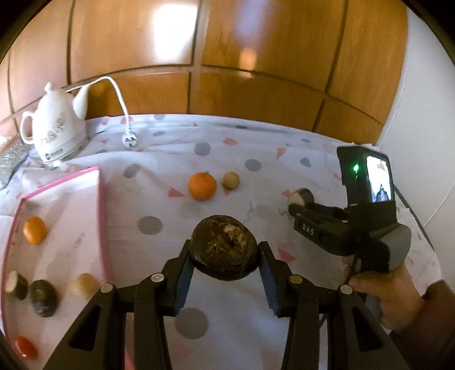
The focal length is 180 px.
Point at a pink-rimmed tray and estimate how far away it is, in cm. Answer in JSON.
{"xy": [98, 199], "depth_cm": 17.7}
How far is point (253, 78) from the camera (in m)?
0.365
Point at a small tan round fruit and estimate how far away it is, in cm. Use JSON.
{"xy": [230, 179], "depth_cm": 25.7}
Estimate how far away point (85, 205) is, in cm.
18.8
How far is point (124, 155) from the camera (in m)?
0.264
